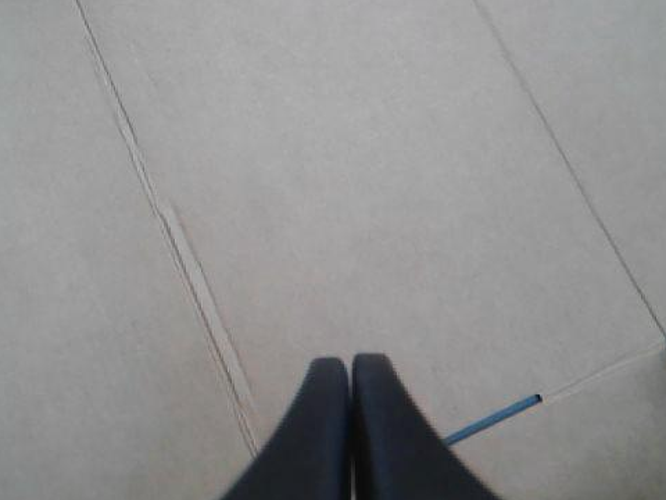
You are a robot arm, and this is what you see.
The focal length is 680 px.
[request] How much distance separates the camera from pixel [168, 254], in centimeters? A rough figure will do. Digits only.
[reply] 30
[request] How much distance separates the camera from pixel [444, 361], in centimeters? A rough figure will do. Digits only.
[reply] 30
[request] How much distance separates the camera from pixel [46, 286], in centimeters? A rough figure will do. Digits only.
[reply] 30
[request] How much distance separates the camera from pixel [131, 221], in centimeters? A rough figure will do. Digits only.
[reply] 31
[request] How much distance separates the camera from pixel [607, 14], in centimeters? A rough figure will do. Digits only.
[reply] 32
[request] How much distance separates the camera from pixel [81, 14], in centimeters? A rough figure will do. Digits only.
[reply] 32
